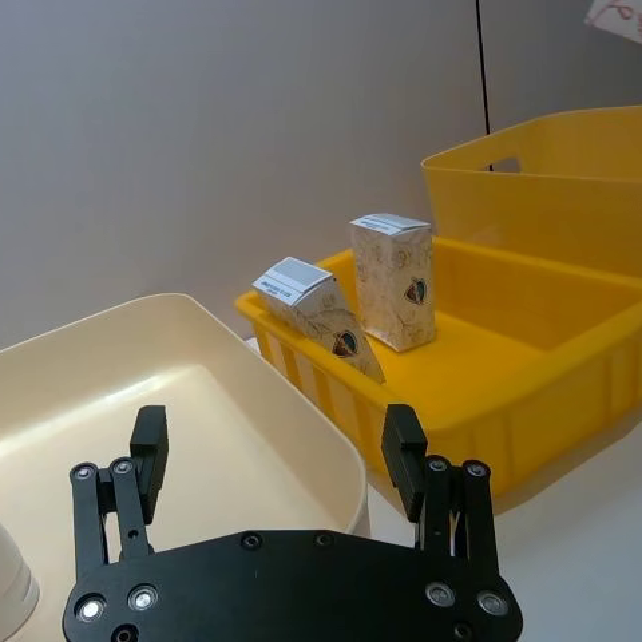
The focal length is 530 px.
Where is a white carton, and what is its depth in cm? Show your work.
Pixel: (302, 293)
Edges: (312, 340), (342, 294)
Size in pixels = √((342 - 312)² + (340 - 294)²) = 55 px
True size ≈ 3.5 cm
Depth = focal length · true size / size in pixels = 530 · 3.5 / 55 = 33.7 cm
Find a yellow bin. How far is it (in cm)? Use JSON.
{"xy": [585, 187], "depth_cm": 34.5}
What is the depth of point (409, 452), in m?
0.166
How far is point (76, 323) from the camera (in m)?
0.457
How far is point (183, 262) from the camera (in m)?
0.487
